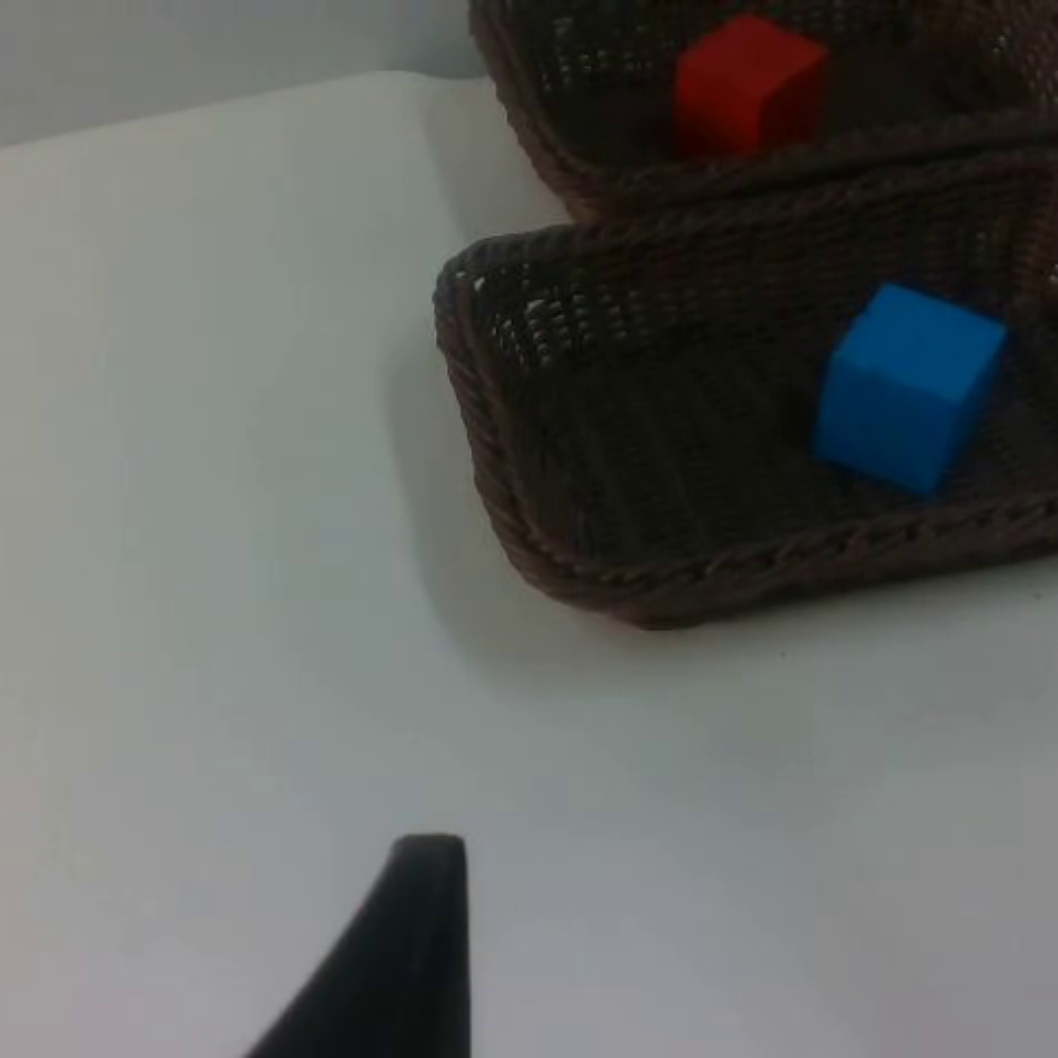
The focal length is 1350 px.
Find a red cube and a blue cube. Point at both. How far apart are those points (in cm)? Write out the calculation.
Red cube: at (752, 76), depth ≈ 60.5 cm
Blue cube: at (909, 380), depth ≈ 48.5 cm
Offset across the image ≈ 15.4 cm
Depth offset = 60.5 - 48.5 = 12.0 cm
Distance = √(offset across the image² + depth offset²) = √(15.4² + 12.0²) = 19.5 cm
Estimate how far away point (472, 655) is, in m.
0.491
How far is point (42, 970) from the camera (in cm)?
42.0
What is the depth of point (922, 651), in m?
0.486
